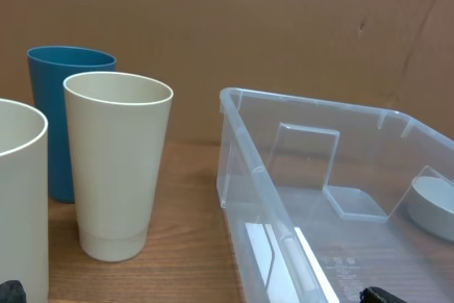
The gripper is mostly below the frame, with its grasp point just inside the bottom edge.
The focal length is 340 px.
How should I move, left or right, to get my gripper in line with the dark blue cup at pixel (58, 67)?

left

quick one: wrist camera frame, up or down for the fingers to point at the dark blue cup at pixel (58, 67)

up

What distance separates the dark blue cup at pixel (58, 67) from the camera?

around 31.4 centimetres

